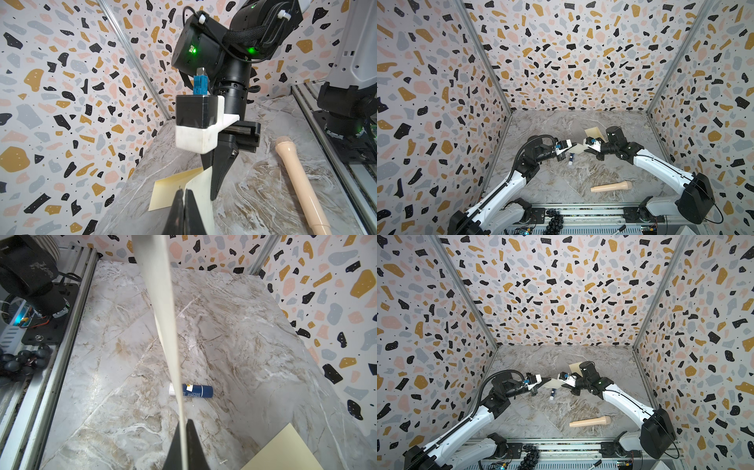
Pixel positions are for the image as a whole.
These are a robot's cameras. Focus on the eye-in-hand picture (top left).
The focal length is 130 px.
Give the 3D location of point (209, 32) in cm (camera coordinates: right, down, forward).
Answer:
(3.1, -11.0, 17.0)

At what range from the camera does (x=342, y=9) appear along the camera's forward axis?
45.1 centimetres

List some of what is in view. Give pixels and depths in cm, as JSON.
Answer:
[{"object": "beige microphone", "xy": [296, 183], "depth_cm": 30.4}, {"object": "pale yellow envelope", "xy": [171, 191], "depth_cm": 46.7}]

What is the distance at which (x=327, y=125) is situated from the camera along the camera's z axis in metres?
0.373

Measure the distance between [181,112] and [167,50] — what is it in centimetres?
70.7

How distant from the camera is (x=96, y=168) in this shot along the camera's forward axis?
1.782 ft

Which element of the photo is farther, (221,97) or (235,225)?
(235,225)

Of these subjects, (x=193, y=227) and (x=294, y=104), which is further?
(x=294, y=104)

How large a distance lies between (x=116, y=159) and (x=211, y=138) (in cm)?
62.8

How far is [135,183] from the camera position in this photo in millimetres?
577

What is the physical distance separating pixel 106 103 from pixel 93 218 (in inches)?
17.33

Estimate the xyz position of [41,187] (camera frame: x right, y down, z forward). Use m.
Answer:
(-0.447, 0.184, 0.407)

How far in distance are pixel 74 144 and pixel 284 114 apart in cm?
81.0

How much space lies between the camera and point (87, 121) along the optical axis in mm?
538

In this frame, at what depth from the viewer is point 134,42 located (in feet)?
2.405

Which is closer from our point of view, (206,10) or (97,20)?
(206,10)

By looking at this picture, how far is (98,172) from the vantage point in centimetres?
54.8

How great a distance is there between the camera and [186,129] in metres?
0.112
